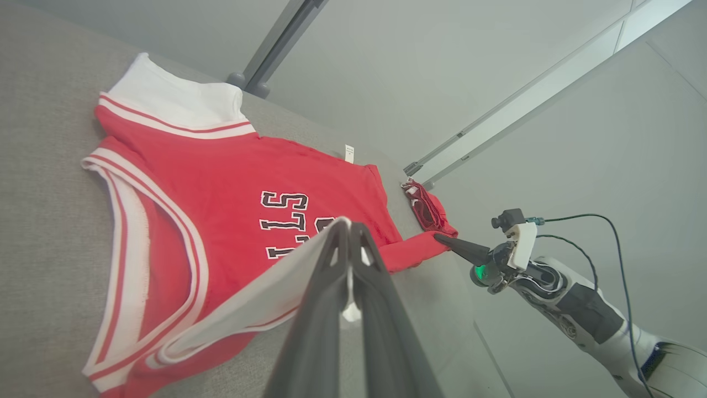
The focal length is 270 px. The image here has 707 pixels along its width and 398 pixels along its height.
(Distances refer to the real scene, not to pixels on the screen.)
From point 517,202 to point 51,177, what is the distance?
1.317m

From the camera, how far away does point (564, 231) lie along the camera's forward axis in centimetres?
101.8

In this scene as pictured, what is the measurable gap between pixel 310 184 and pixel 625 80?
126.1 cm

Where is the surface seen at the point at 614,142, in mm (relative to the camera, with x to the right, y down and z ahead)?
(951, -248, 937)

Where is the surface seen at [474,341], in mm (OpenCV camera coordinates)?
(242, 260, 529)

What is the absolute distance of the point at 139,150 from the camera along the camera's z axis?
209mm

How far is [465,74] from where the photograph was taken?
0.949 meters

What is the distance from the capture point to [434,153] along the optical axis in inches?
53.89

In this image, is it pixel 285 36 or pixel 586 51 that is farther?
pixel 586 51

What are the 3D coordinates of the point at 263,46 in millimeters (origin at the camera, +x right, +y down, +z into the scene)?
(-204, -382, 618)

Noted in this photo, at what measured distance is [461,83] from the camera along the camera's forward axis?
986mm

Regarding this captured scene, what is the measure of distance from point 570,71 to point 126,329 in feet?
4.794

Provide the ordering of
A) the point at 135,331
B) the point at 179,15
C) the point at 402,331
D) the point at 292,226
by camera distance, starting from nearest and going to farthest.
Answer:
the point at 402,331
the point at 135,331
the point at 292,226
the point at 179,15

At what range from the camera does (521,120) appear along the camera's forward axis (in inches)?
44.73

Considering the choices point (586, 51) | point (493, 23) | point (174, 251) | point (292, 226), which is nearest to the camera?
point (174, 251)

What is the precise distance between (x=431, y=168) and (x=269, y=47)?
0.981 metres

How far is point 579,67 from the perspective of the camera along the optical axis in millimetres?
1007

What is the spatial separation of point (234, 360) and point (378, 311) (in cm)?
18.4

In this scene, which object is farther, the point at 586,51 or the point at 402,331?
the point at 586,51

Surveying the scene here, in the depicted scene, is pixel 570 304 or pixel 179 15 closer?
pixel 570 304

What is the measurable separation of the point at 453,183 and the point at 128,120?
1.281 meters

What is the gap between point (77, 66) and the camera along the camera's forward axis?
8.94 inches

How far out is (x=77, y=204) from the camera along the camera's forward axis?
6.84 inches
